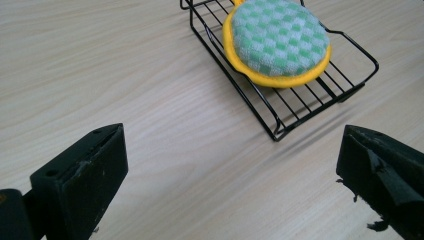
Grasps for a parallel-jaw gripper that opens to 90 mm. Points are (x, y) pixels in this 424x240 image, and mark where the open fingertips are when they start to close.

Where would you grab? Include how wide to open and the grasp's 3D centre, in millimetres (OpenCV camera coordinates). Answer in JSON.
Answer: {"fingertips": [[346, 64], [374, 53]], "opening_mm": 55, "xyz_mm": [209, -86, 303]}

